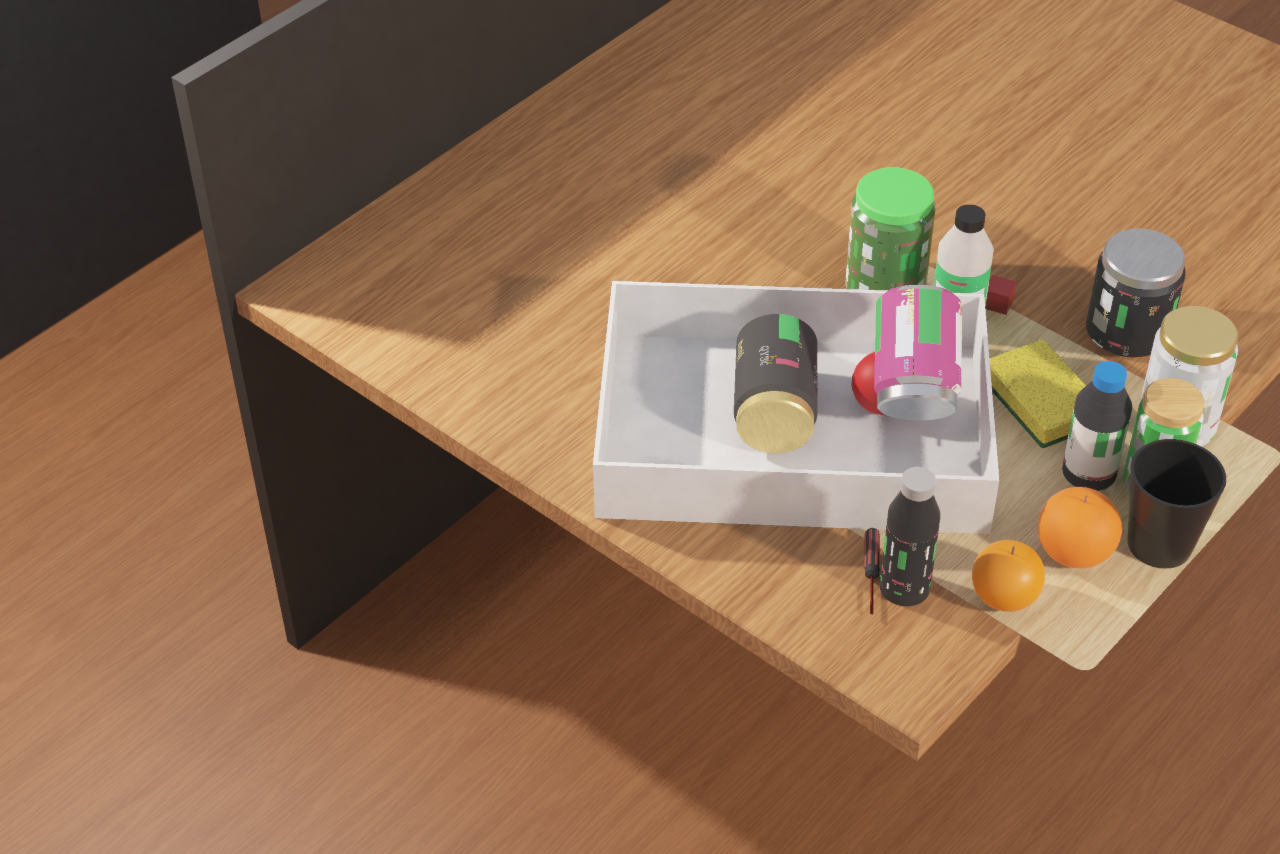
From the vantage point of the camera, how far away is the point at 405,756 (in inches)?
100.48

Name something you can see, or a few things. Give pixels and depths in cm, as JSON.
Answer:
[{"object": "sponge", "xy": [1037, 390], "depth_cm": 208.9}]

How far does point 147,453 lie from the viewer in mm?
2915

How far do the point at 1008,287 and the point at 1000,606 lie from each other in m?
0.436

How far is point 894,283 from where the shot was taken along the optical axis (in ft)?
7.148

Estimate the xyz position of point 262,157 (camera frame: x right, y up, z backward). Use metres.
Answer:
(-0.394, 0.281, -2.171)

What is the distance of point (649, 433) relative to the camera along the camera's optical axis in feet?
6.843

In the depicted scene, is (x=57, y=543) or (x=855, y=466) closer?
(x=855, y=466)

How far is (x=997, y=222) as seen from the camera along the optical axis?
231.6cm

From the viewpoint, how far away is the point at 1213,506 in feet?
6.231

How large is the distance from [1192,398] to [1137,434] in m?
0.062

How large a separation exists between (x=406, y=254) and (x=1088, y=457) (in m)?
0.776

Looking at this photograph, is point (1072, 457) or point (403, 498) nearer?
point (1072, 457)

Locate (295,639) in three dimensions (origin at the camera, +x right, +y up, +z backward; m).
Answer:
(-0.440, -0.271, -2.655)

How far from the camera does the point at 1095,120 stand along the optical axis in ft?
8.017

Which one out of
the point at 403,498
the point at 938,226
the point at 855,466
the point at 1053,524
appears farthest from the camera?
the point at 403,498

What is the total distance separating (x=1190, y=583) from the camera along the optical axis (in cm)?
273.6

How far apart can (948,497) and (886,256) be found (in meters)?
0.313
